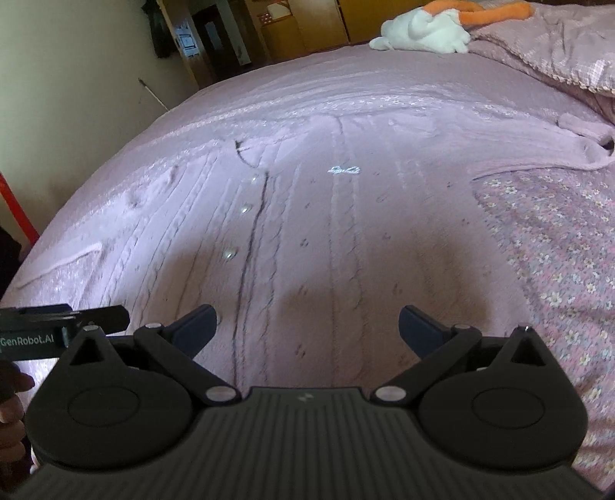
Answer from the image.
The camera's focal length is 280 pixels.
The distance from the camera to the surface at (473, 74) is 20 in.
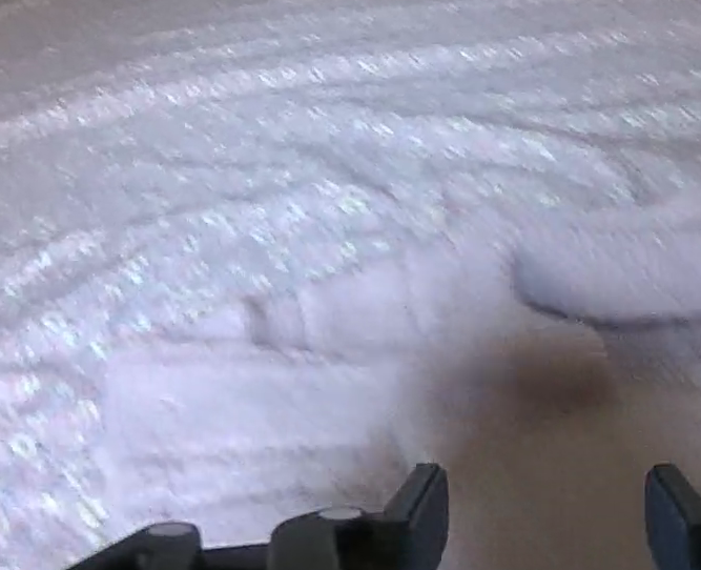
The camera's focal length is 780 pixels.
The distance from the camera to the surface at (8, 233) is 17 in.
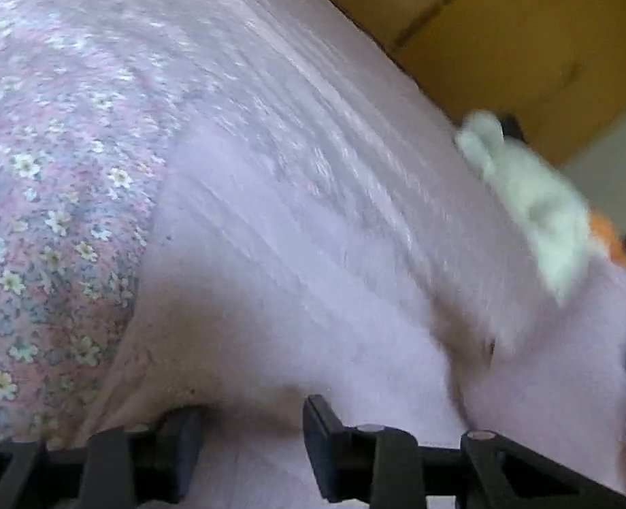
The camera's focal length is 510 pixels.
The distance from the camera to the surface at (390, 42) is 98 in.
